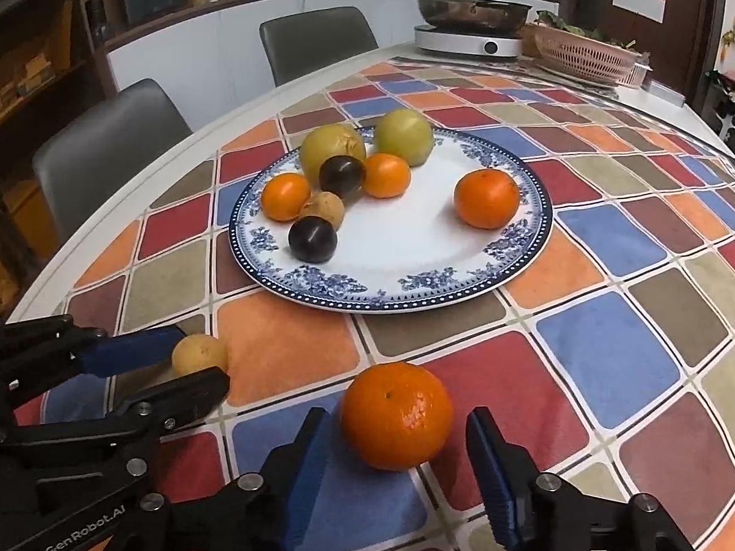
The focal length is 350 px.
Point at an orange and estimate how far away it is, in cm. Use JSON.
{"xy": [397, 414], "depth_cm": 10.8}
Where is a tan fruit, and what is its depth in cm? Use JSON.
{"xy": [200, 355], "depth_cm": 13.6}
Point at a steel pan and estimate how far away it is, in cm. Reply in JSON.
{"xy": [470, 27], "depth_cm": 50.9}
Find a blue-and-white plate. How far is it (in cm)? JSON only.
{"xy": [422, 256], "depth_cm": 19.1}
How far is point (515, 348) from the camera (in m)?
0.157
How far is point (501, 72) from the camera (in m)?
0.491
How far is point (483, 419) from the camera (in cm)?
10.8
